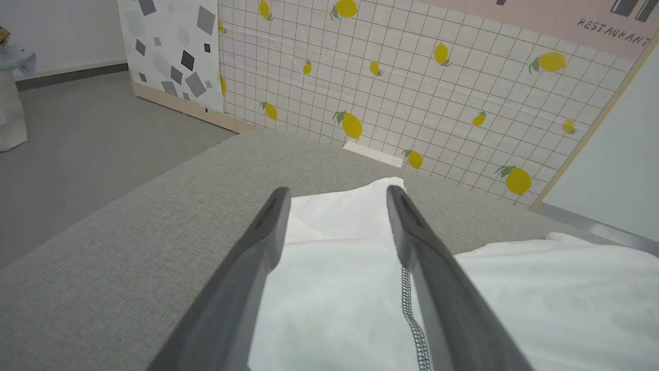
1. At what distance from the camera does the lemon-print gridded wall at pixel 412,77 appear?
79.3 centimeters.
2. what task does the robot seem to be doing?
It seems to be handling fabric, maybe folding or picking it up, though the exact step isn't clear.
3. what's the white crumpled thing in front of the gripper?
It looks like a piece of white cloth, maybe a garment.
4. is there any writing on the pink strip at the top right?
Yes, it has the word RESTAURANT on it.
